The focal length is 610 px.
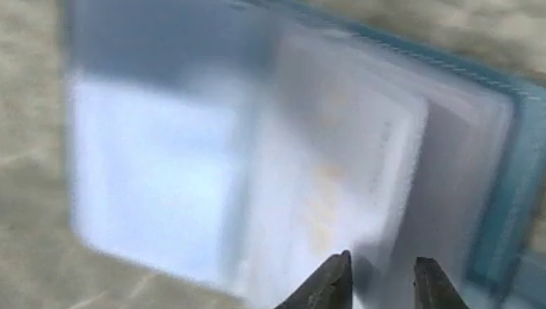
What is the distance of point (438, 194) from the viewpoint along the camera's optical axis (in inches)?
6.01

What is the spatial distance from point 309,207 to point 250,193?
24 millimetres

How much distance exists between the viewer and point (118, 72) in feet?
0.672

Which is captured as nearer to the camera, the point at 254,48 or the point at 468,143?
the point at 468,143

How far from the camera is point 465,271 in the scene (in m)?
0.156

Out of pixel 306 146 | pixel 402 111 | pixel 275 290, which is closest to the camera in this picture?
pixel 402 111

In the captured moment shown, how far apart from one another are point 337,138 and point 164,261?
90 millimetres

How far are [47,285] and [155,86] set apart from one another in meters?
0.146

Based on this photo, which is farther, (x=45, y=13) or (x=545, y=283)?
(x=45, y=13)

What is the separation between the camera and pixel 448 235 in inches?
6.08

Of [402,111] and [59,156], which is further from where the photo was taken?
[59,156]

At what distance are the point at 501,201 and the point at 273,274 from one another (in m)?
0.074

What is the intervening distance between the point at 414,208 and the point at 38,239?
0.196 m

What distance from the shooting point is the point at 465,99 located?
0.146 metres

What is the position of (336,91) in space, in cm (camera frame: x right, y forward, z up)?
(1.7, 15.7, 1.6)

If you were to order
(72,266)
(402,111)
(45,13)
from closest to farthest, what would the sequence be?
(402,111) → (45,13) → (72,266)

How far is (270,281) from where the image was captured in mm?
188

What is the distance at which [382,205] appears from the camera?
0.152 meters

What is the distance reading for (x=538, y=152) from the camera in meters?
0.139

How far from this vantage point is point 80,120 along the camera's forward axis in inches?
8.51

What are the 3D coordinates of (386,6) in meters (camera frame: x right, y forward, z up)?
(0.029, 0.156, 0.038)

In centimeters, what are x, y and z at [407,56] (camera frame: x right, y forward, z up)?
(3.5, 15.4, 2.5)

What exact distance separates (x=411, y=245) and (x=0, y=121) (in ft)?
0.654
